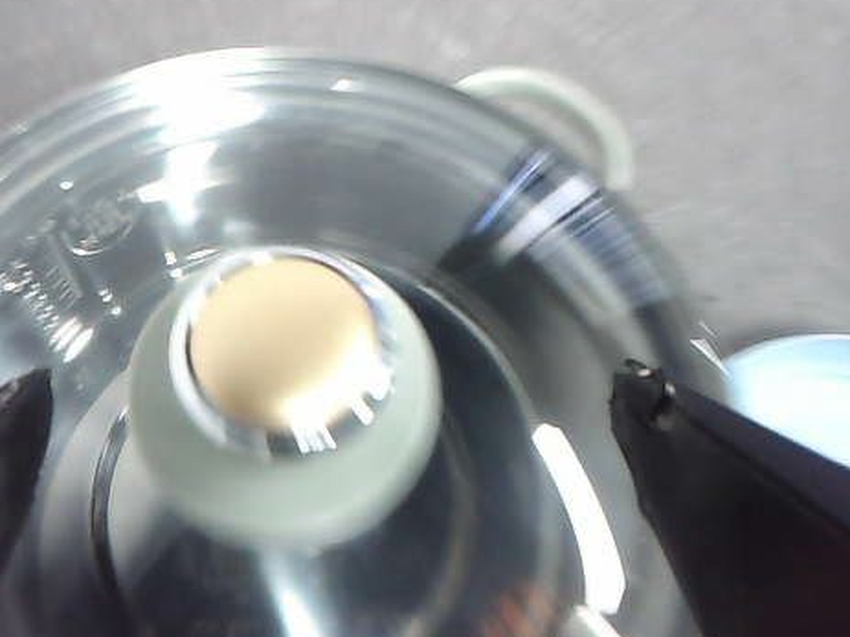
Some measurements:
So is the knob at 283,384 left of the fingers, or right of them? Easy: left.
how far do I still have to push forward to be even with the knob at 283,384 About 1.3 in along the axis.
